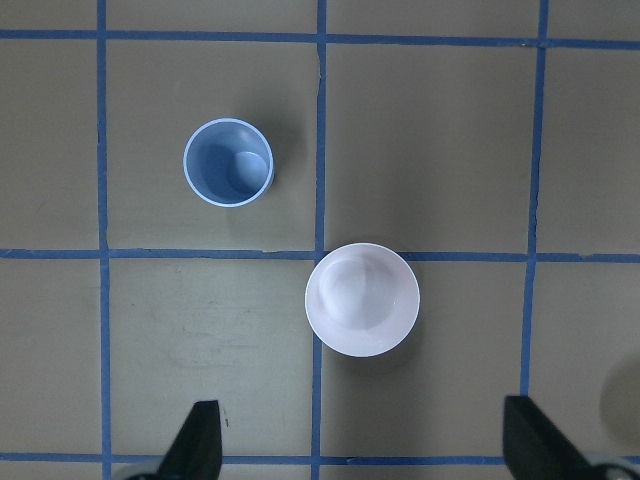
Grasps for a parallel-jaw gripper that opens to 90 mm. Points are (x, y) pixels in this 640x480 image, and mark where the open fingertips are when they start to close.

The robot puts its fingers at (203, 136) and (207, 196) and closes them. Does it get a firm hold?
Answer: No

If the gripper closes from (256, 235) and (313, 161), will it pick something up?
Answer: No

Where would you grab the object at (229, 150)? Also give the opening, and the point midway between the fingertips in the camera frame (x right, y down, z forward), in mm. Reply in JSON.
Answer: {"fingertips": [[209, 206], [255, 123]], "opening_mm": 90, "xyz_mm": [-86, -74, 443]}

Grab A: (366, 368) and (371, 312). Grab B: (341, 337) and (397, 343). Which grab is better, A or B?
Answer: A

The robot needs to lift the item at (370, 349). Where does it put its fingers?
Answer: [[377, 296], [429, 301]]

